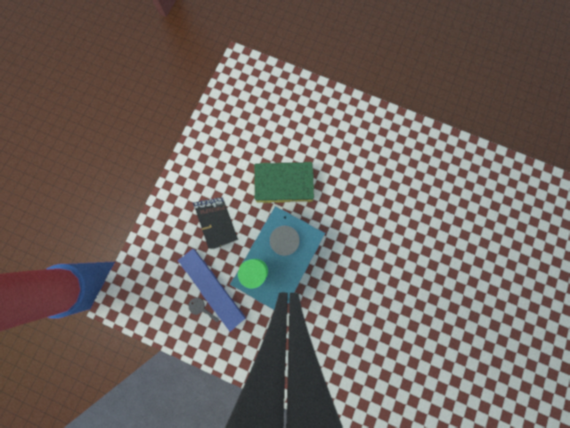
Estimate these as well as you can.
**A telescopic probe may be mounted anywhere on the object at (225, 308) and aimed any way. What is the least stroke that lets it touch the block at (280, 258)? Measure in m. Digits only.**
0.03

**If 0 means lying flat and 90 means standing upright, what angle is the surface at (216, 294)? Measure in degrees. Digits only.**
0

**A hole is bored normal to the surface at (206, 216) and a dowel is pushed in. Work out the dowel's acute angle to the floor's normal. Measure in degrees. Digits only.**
37

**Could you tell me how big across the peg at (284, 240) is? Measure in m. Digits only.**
0.05

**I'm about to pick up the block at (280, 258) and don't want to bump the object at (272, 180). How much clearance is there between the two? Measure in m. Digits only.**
0.02

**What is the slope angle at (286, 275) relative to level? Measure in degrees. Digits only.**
0

